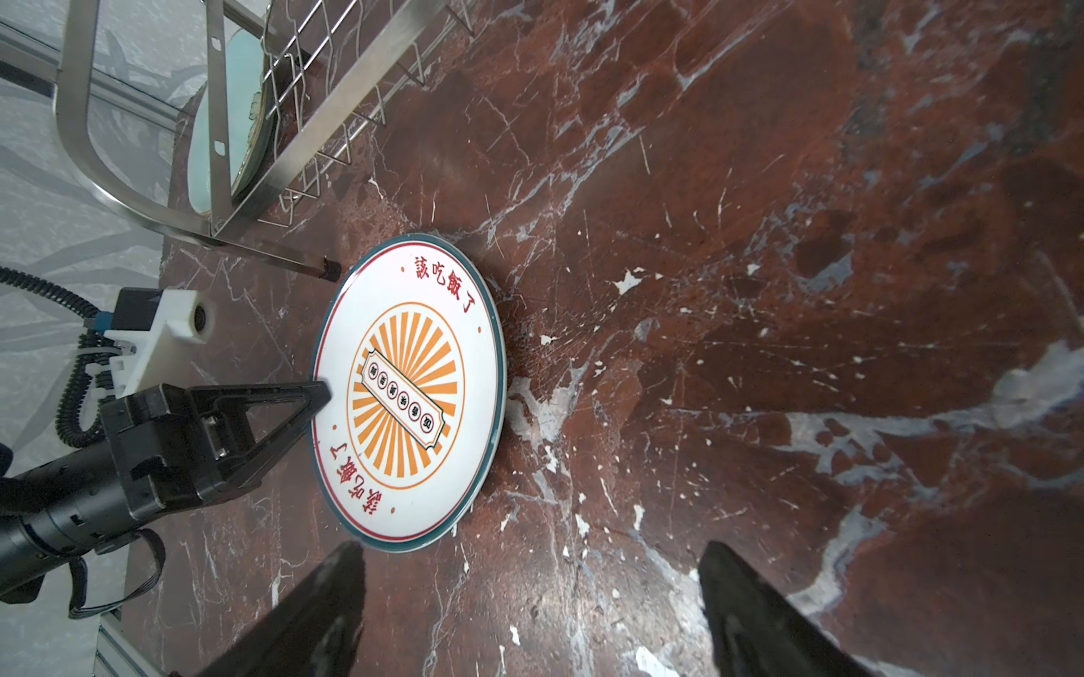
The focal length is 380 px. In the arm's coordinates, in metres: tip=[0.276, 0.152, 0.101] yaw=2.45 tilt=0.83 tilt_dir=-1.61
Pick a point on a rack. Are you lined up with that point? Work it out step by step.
Rack: pixel (336, 50)
Spot straight below the gripper: (638, 491)
Gap right in the image ≈ -0.261 m
Gap up in the image ≈ 0.348 m
Image right, in the arm's axes = (cos(yaw), sin(yaw)) = (cos(2.45), sin(2.45)) = (-0.770, 0.638)
Image up, in the arm's axes = (-sin(yaw), cos(yaw)) = (-0.638, -0.770)
Move = gap right * image right + gap up * image up = -0.261 * (-0.770, 0.638) + 0.348 * (-0.638, -0.770) = (-0.021, -0.434) m
New position = tip + move = (0.276, 0.152) + (-0.021, -0.434) = (0.255, -0.282) m
Distance to move = sqrt((-0.021)^2 + (-0.434)^2) = 0.435 m
Lined up (within 0.02 m)? 0.435 >= 0.02, so no
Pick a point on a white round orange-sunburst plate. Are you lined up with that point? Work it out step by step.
White round orange-sunburst plate: pixel (412, 365)
Spot straight below the gripper: (638, 491)
Gap right in the image ≈ -0.141 m
Gap up in the image ≈ 0.062 m
Image right, in the arm's axes = (cos(yaw), sin(yaw)) = (cos(2.45), sin(2.45)) = (-0.770, 0.638)
Image up, in the arm's axes = (-sin(yaw), cos(yaw)) = (-0.638, -0.770)
Move = gap right * image right + gap up * image up = -0.141 * (-0.770, 0.638) + 0.062 * (-0.638, -0.770) = (0.069, -0.138) m
New position = tip + move = (0.276, 0.152) + (0.069, -0.138) = (0.345, 0.014) m
Distance to move = sqrt(0.069^2 + (-0.138)^2) = 0.154 m
Lined up (within 0.02 m)? 0.154 >= 0.02, so no
